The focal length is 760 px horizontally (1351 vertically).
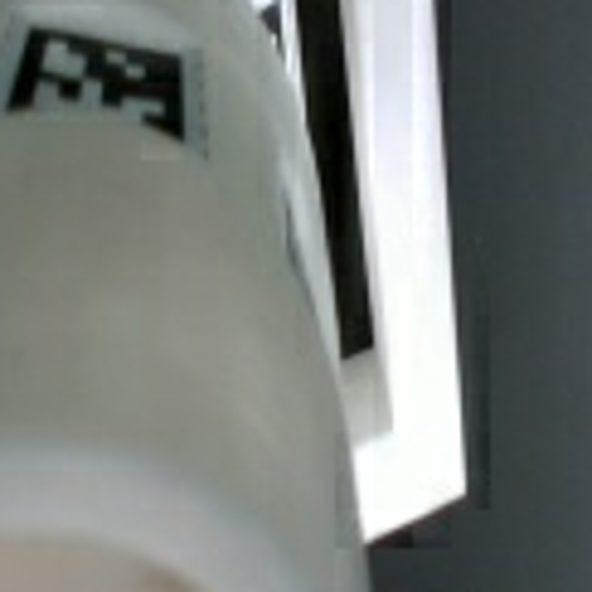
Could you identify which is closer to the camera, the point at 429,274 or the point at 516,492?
the point at 429,274

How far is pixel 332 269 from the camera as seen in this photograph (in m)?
0.242

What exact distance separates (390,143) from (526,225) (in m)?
0.067

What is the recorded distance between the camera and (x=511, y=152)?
0.241 m

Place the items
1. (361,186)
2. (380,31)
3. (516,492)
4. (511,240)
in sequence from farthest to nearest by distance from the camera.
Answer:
(516,492)
(511,240)
(361,186)
(380,31)

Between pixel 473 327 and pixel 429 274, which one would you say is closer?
pixel 429 274

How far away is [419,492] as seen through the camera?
9.15 inches

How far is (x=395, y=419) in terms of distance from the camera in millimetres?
225

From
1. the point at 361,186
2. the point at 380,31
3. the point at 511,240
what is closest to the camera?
the point at 380,31

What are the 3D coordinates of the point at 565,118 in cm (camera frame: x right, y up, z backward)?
(8.5, 3.1, -24.0)

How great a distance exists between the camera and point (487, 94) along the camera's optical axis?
0.235 m

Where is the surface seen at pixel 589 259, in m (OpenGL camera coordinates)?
(0.097, 0.007, -0.253)

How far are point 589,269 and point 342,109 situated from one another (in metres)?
0.091

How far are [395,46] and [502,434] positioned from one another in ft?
0.344

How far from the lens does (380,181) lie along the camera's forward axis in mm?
205

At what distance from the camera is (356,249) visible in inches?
9.46

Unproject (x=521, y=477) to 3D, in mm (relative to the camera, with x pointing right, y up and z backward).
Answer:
(80, -36, -272)

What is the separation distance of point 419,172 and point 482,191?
0.149 ft

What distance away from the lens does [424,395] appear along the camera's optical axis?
0.224 meters

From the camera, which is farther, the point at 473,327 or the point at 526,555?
the point at 526,555

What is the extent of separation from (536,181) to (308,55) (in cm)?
7.8

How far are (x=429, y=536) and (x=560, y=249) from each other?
0.072 metres

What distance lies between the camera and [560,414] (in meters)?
0.267
